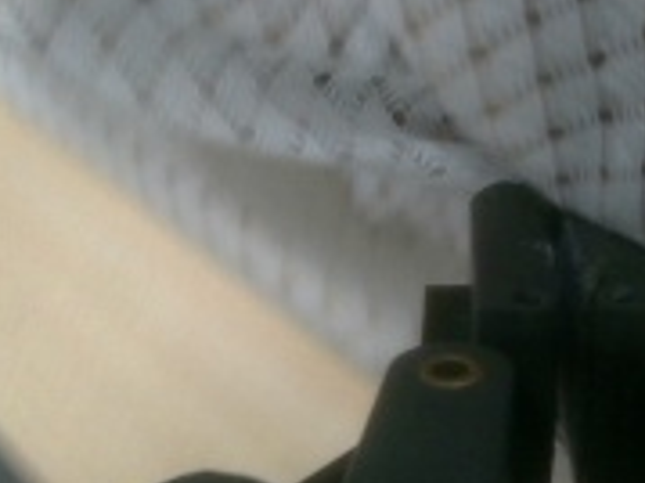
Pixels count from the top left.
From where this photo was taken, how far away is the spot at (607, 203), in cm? 8.9 cm.
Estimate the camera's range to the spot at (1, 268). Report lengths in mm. 169 mm.
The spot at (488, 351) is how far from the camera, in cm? 7.2 cm.
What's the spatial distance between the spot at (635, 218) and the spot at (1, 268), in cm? 12.7 cm.
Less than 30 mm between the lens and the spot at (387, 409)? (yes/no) No.
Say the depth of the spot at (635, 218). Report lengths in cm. 9.0 cm.
